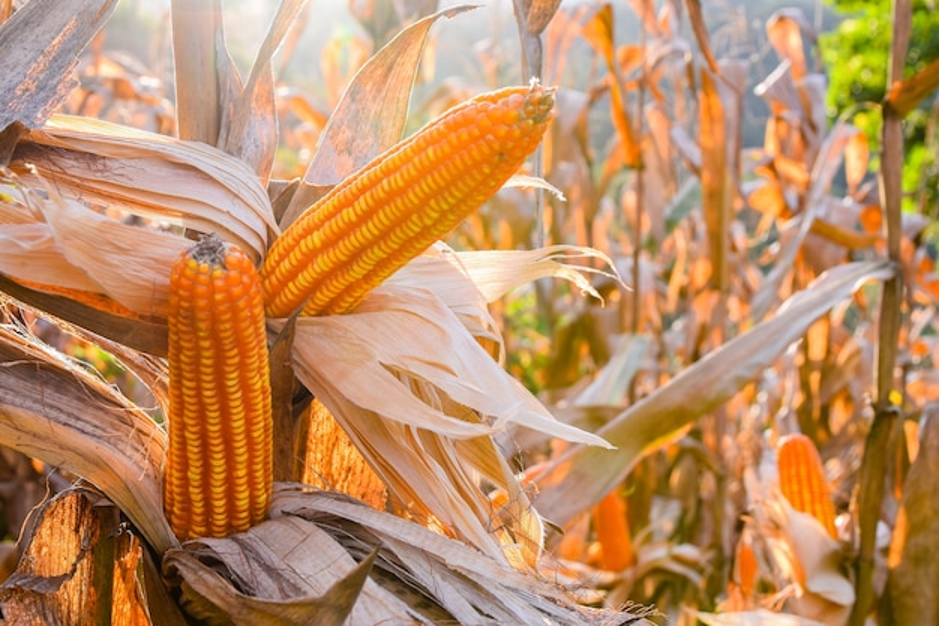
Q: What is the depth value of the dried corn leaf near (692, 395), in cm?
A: 118.9
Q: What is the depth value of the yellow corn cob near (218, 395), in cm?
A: 72.9
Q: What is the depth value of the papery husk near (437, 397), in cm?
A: 84.1
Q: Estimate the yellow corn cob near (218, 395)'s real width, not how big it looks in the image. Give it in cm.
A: 5.1
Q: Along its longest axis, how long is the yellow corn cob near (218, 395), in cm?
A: 15.4
